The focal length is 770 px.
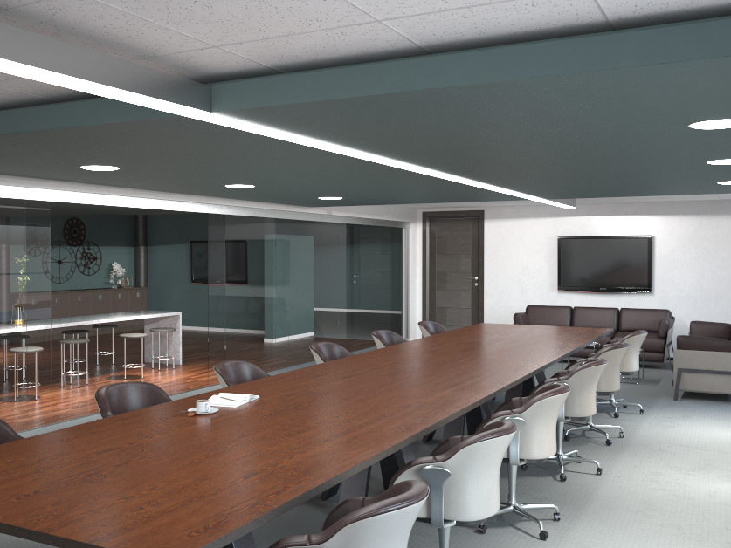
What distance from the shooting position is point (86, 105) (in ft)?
11.2

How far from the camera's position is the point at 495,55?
259cm

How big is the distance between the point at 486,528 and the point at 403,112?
225 cm

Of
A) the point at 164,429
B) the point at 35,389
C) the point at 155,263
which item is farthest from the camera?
the point at 155,263

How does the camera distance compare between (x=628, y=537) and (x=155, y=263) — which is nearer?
(x=628, y=537)

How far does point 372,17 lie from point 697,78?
109 centimetres

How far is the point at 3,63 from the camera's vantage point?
2237 millimetres

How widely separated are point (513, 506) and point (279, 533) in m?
1.26

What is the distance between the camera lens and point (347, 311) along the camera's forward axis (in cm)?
1068

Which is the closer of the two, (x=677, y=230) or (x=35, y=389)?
(x=35, y=389)

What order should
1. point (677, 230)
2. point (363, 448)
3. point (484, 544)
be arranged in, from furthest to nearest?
point (677, 230) > point (484, 544) > point (363, 448)

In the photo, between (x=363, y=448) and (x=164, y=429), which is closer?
(x=363, y=448)

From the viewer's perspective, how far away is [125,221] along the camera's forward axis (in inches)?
587

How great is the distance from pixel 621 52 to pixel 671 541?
2.68 meters

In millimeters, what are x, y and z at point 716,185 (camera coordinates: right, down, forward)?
(2942, -744, 6589)

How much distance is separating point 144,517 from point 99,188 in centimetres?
474

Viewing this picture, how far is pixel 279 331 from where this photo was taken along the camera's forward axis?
9.13 metres

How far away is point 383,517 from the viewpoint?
2156 millimetres

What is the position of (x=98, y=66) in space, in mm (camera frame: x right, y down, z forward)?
(-898, -697, 2571)

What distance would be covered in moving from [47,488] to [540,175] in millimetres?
4245

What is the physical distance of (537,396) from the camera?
3.99 metres

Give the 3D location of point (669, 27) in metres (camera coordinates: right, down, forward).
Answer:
(0.91, -0.74, 2.36)

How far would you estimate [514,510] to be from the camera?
417 cm
